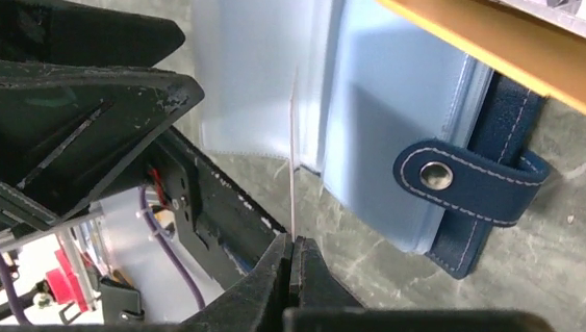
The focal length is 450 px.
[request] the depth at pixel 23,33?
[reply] 21.0 cm
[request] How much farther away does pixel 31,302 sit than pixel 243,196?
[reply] 97.2 cm
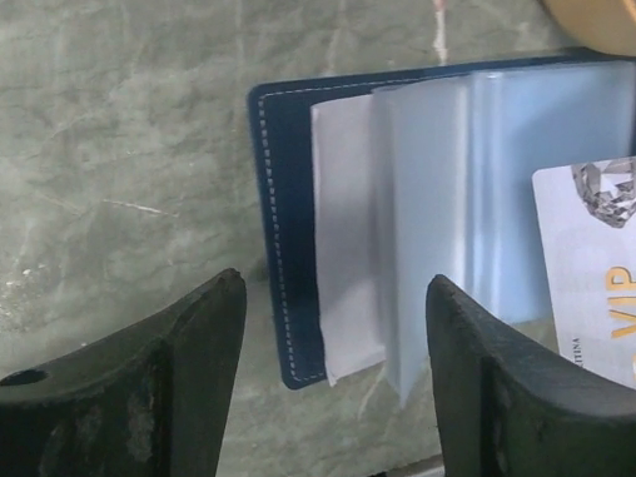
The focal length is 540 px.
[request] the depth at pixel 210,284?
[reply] 13.0 cm
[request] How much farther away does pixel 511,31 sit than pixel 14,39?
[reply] 3.5 cm
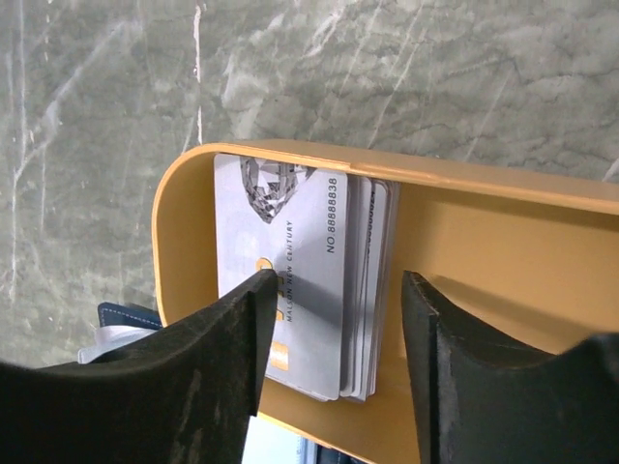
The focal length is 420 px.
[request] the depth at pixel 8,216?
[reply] 31.2 cm
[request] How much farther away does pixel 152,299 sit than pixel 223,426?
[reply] 16.2 cm
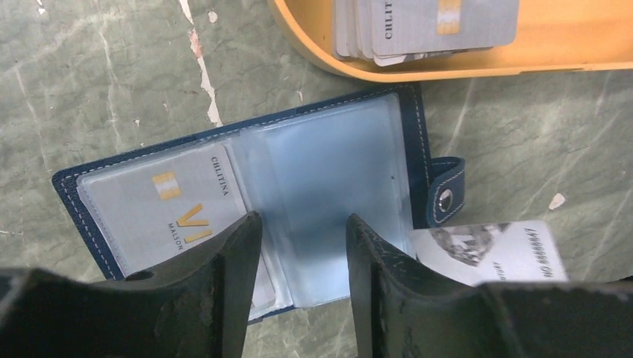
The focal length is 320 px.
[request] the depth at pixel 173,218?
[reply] 14.3 cm
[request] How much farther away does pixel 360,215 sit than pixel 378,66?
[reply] 3.0 cm
